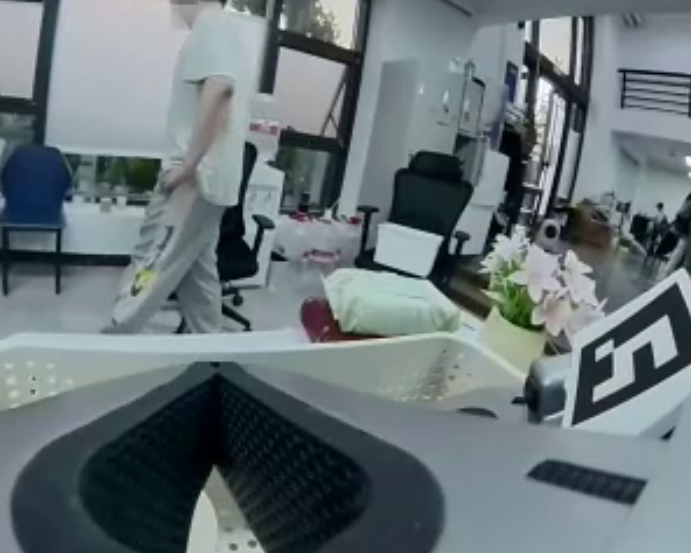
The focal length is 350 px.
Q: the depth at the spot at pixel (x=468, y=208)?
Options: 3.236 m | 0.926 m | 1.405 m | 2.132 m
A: 3.236 m
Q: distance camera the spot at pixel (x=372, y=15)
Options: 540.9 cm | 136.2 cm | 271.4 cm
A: 271.4 cm
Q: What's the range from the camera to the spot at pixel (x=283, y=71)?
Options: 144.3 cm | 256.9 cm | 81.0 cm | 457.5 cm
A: 256.9 cm
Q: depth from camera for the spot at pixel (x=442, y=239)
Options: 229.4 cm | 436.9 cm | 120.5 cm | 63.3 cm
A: 229.4 cm
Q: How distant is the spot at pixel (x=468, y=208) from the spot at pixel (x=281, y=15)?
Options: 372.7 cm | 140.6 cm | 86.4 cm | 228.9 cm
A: 228.9 cm
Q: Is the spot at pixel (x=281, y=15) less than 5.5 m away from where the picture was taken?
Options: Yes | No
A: Yes
